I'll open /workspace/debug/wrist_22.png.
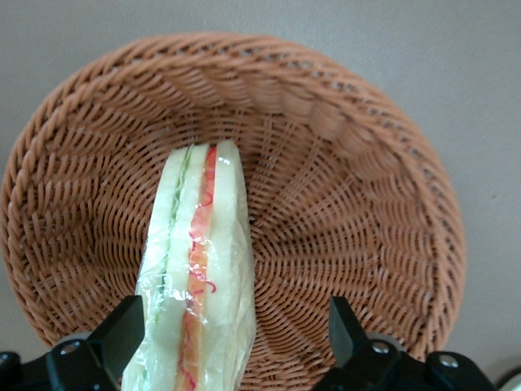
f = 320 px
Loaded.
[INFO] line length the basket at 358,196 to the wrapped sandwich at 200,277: 12 cm
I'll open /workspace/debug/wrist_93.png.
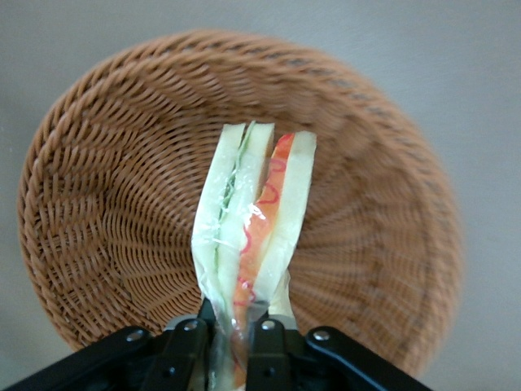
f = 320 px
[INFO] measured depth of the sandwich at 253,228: 13 cm
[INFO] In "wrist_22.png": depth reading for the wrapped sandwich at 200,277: 16 cm
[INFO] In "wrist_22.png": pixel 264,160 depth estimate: 21 cm
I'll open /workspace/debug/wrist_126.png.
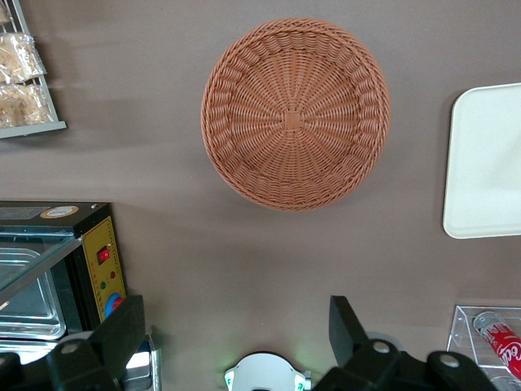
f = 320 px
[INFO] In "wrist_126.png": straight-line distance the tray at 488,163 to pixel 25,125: 79 cm
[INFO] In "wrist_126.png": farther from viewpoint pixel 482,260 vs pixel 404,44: pixel 482,260
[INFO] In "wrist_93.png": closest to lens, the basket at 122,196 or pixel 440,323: pixel 440,323
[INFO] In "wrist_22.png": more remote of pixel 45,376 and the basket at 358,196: the basket at 358,196
